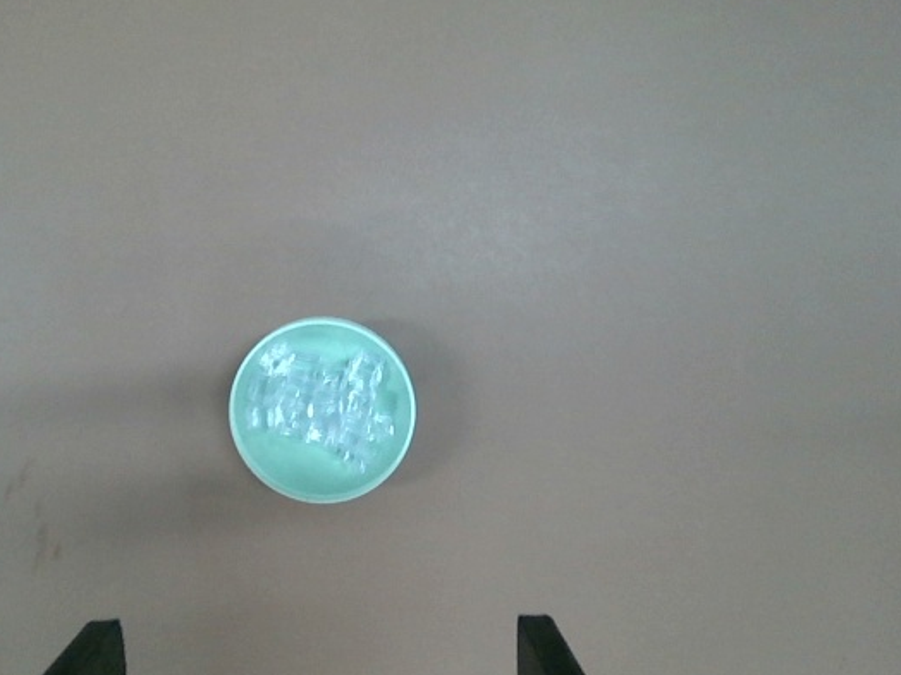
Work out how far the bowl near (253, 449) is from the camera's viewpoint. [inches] 19.6 in
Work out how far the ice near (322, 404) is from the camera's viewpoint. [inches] 20.1 in
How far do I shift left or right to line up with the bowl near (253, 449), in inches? 2.7 in to the left
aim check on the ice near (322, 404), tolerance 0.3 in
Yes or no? no
